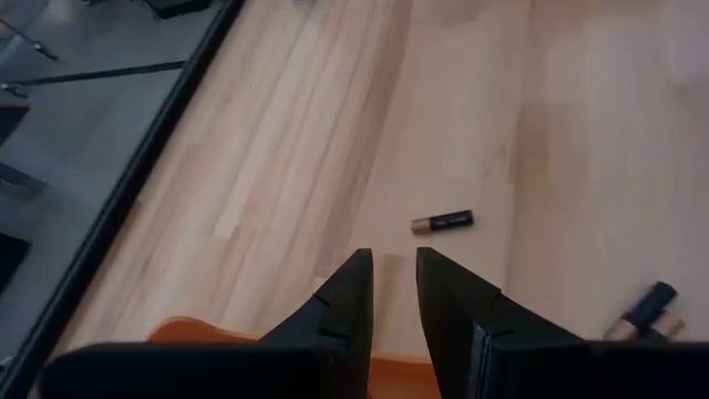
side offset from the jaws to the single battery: Right 50 millimetres.
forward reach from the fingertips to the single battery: 135 millimetres.
